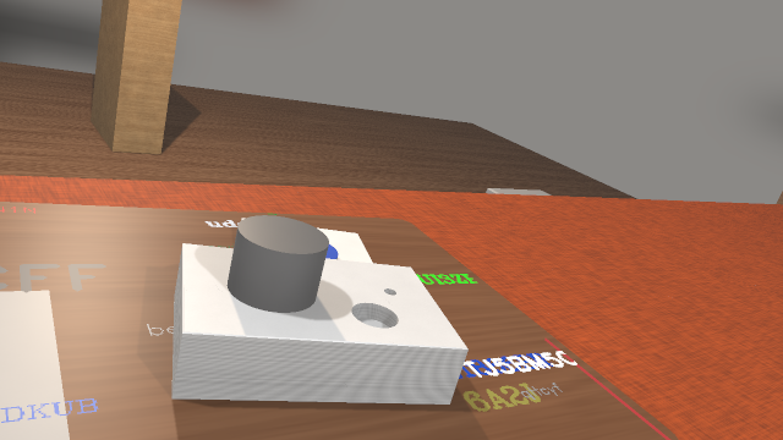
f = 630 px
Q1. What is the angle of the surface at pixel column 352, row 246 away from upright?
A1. 90 degrees

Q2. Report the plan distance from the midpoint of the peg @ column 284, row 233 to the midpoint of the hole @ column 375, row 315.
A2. 5 cm

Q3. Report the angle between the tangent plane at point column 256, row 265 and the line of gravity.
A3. 0 degrees

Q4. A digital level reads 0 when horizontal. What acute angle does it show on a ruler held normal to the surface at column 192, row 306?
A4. 90 degrees

